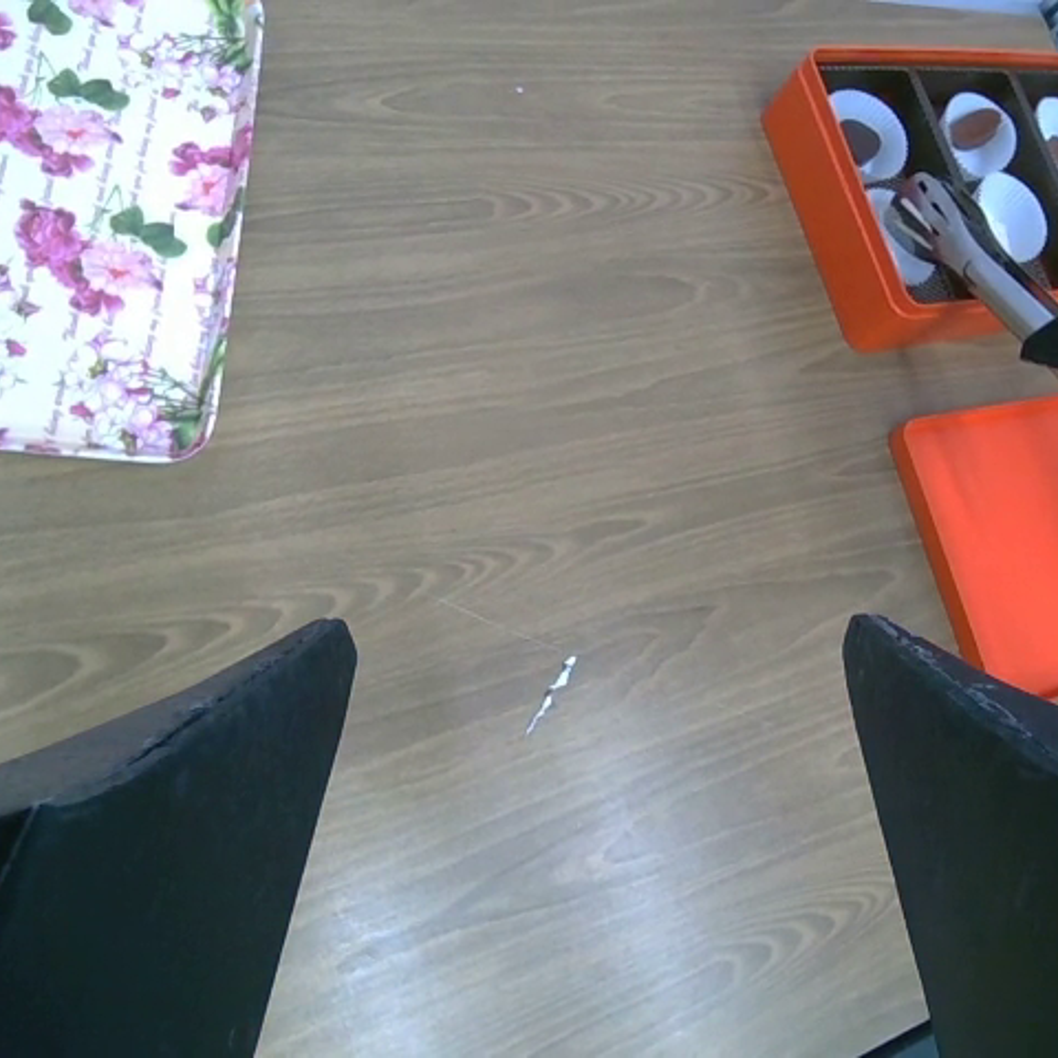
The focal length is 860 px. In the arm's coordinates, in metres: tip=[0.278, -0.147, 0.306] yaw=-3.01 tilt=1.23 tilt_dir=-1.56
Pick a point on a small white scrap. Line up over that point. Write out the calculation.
Small white scrap: at (569, 662)
Spot straight below the gripper: (397, 758)
Error right in the picture ≈ 0.085 m
Error up in the picture ≈ 0.051 m
Picture right, in the arm's axes = (cos(yaw), sin(yaw)) = (cos(-3.01), sin(-3.01)) = (-0.991, -0.131)
Picture up, in the arm's axes = (-sin(yaw), cos(yaw)) = (0.131, -0.991)
Move = error right × picture right + error up × picture up = 0.085 × (-0.991, -0.131) + 0.051 × (0.131, -0.991) = (-0.078, -0.062) m
Goal = tip + move = (0.278, -0.147) + (-0.078, -0.062) = (0.200, -0.209) m
Length of the move = √((-0.078)² + (-0.062)²) = 0.100 m
Already lined up (within 0.02 m)? 0.100 ≥ 0.02, so no
